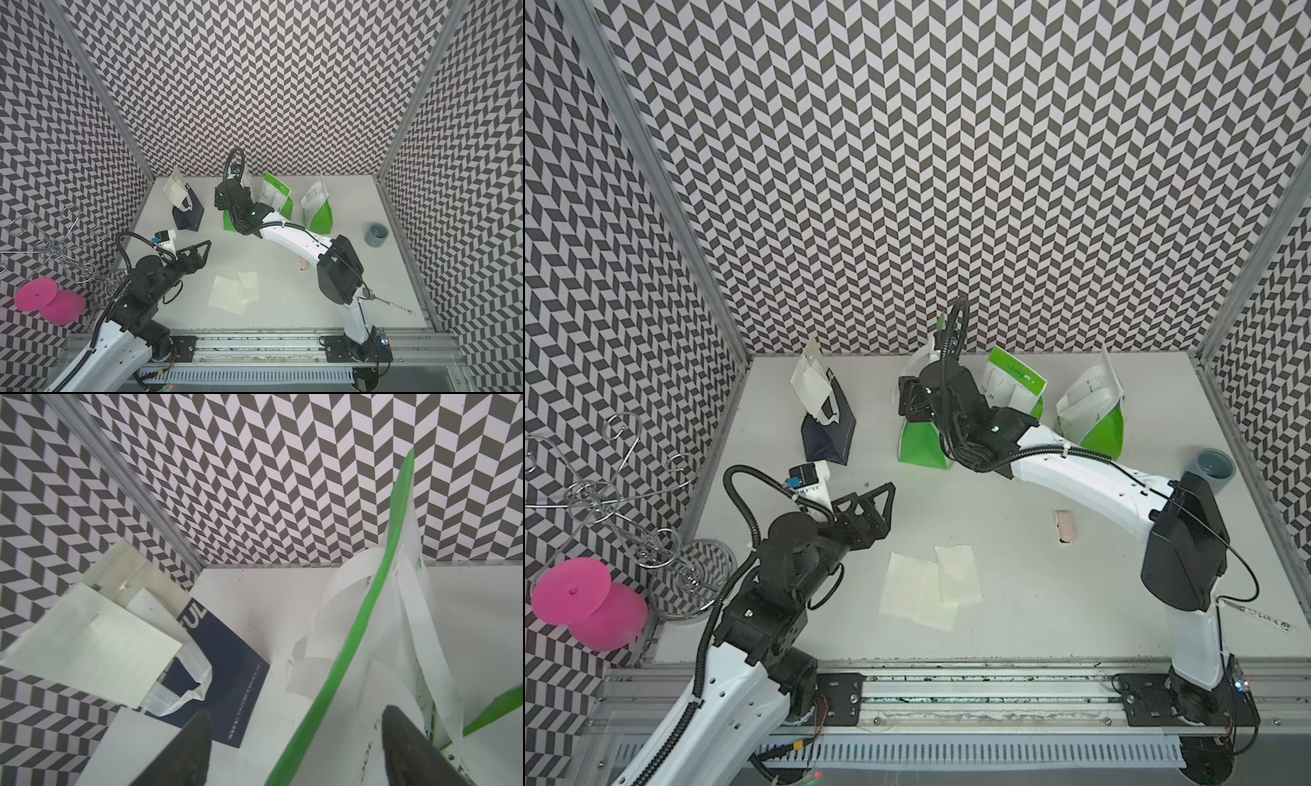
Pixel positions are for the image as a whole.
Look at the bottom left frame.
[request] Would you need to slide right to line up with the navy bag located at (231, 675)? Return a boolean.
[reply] False
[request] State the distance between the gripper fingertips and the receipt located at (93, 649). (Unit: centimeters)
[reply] Measured from the fingertips, the receipt located at (93, 649) is 19.9cm away.
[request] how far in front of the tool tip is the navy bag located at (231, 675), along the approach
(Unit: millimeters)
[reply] The fingertips would draw even with the navy bag located at (231, 675) after a forward move of 189mm.
